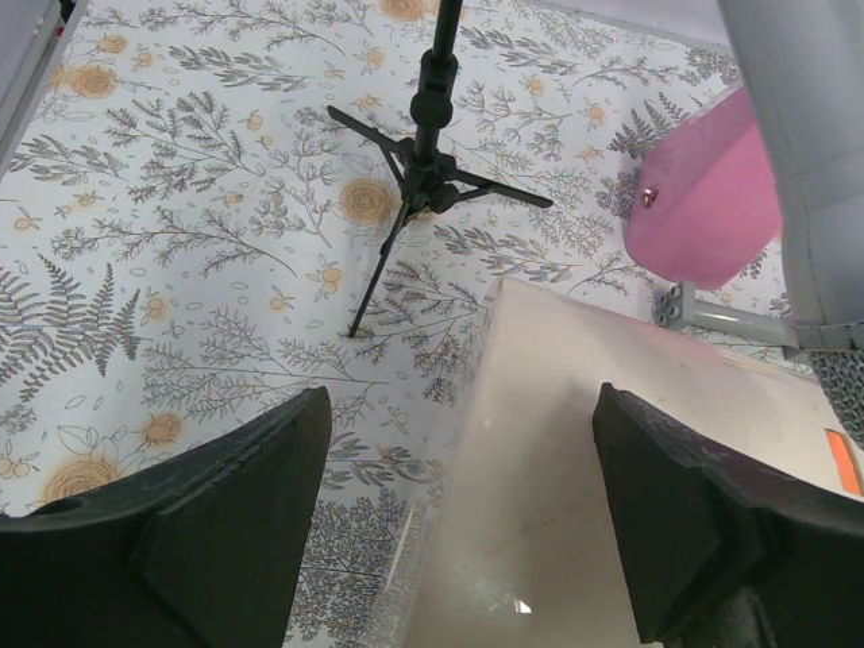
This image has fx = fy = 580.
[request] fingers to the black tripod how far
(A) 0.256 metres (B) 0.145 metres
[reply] A
